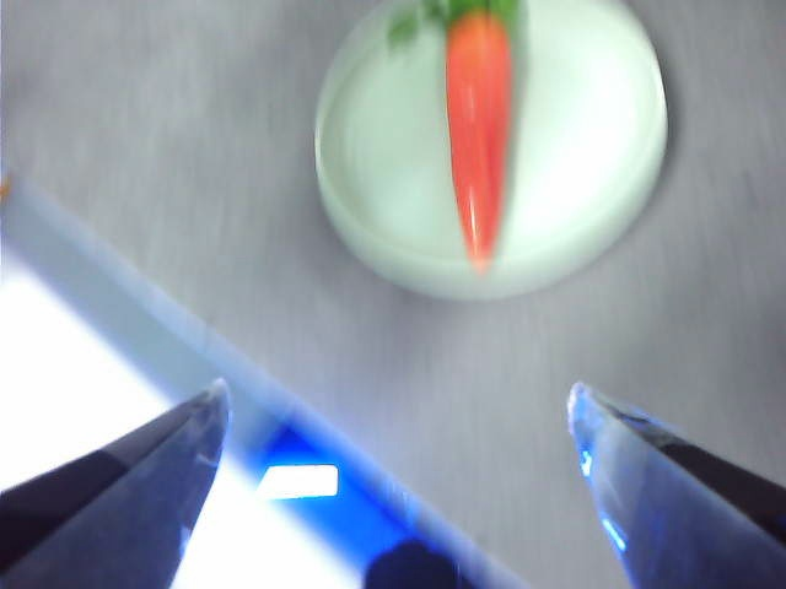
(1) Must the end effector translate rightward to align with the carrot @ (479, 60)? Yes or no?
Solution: Yes.
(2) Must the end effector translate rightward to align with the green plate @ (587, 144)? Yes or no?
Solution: Yes.
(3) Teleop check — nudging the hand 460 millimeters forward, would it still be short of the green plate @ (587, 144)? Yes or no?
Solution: No.
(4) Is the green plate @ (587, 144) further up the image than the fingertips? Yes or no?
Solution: Yes.
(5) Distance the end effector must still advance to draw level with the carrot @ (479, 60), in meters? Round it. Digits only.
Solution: 0.22
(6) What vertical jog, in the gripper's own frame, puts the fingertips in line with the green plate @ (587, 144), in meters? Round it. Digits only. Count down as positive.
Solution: -0.04
